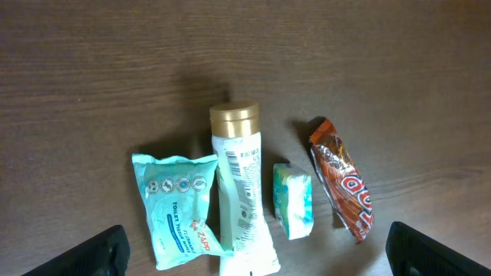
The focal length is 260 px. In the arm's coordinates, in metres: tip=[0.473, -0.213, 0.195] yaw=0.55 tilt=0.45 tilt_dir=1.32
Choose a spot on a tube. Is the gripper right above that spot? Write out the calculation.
Tube: at (240, 194)
Spot straight below the gripper: (196, 150)
Gap right in the picture: about 0.038 m
Gap up in the picture: about -0.040 m
Picture right, in the arm's axes = (cos(yaw), sin(yaw)) = (cos(0.55), sin(0.55)) = (0.853, 0.523)
Picture up, in the arm's axes = (-sin(yaw), cos(yaw)) = (-0.523, 0.853)
Move = gap right * picture right + gap up * picture up = 0.038 * (0.853, 0.523) + (-0.040) * (-0.523, 0.853) = (0.053, -0.014) m
Target = tip + move = (0.473, -0.213) + (0.053, -0.014) = (0.526, -0.227) m
Length of the move = sqrt(0.053^2 + (-0.014)^2) = 0.055 m
Lined up (within 0.02 m)? 0.055 >= 0.02, so no
